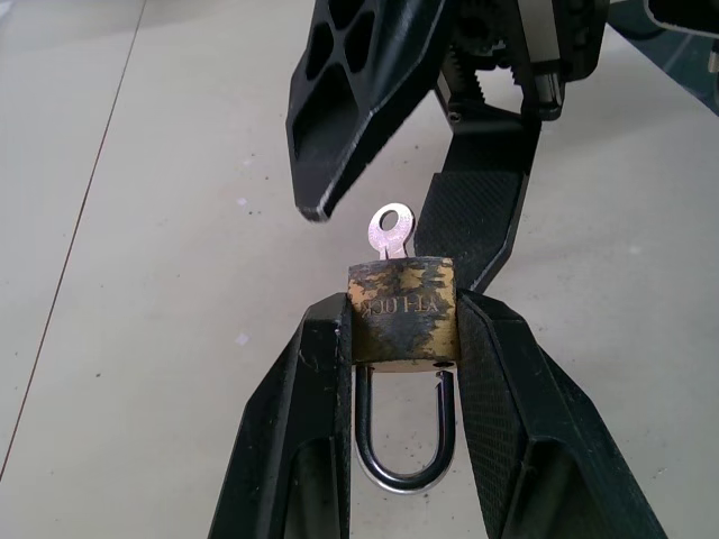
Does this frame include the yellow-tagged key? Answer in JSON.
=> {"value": false}
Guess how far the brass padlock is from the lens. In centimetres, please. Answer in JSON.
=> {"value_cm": 9.1}
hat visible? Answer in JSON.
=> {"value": false}
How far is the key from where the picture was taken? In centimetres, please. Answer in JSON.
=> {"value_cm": 10.5}
